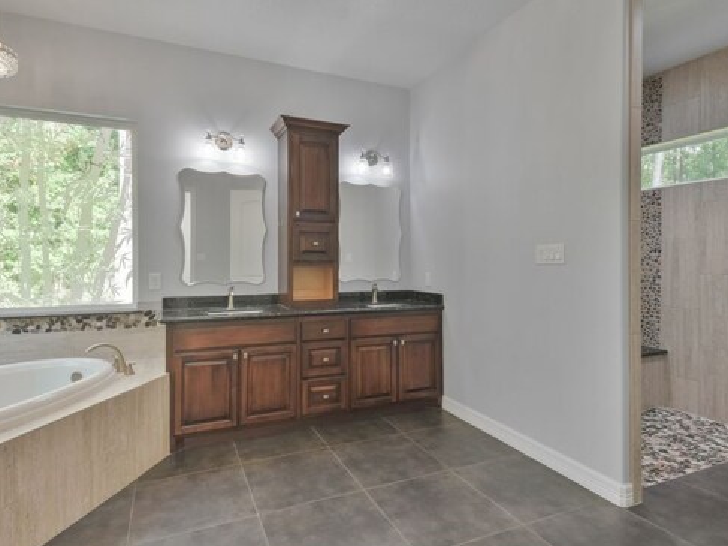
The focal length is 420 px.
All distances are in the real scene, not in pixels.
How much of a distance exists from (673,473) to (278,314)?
260 cm

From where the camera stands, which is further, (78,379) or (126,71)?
(126,71)

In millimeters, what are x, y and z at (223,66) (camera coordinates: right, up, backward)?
(-1163, 1702, -3347)

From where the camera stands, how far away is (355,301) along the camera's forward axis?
3.85 meters

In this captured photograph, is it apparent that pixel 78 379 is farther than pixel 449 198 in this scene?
No

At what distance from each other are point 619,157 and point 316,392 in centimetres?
245

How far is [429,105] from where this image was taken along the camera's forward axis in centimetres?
377

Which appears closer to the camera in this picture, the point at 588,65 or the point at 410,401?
the point at 588,65

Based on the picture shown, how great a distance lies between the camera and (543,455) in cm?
264

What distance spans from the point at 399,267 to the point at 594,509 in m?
2.44

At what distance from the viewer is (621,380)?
2207 millimetres

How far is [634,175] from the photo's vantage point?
2156 mm

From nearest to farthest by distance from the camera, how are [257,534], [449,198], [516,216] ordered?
1. [257,534]
2. [516,216]
3. [449,198]

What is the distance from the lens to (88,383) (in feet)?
7.44

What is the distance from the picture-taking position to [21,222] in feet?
9.21

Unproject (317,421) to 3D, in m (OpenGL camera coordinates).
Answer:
(-0.36, -1.13, -3.24)

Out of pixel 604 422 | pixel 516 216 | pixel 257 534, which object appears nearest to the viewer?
pixel 257 534

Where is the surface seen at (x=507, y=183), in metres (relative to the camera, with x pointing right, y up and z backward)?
(0.98, 0.62, -2.88)

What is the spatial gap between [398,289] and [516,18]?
2397 millimetres

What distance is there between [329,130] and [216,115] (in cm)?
94

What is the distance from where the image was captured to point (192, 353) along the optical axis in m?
2.77

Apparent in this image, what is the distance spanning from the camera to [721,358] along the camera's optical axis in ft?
10.8

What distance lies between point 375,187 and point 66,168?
2.49 meters
